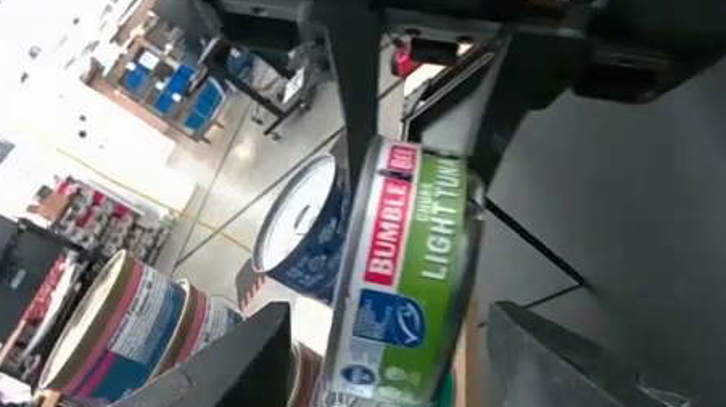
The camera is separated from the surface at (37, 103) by 4.77 metres.
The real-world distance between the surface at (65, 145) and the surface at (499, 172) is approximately 5.34 metres.
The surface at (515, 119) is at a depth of 0.18 metres.
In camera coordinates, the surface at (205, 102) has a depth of 5.75 metres.
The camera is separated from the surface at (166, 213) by 5.48 metres.
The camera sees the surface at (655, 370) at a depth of 0.35 metres.
